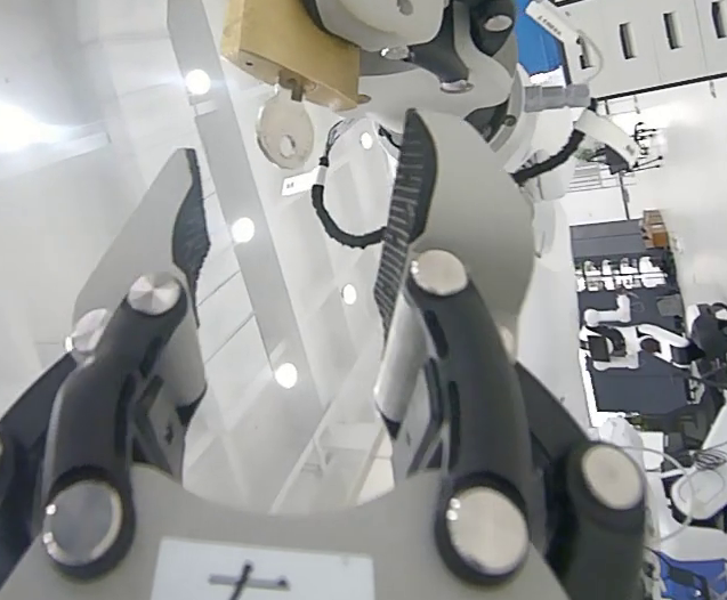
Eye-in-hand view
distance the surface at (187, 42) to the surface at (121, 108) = 1.1 meters
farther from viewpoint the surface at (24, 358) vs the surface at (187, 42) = the surface at (187, 42)
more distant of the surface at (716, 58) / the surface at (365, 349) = the surface at (365, 349)
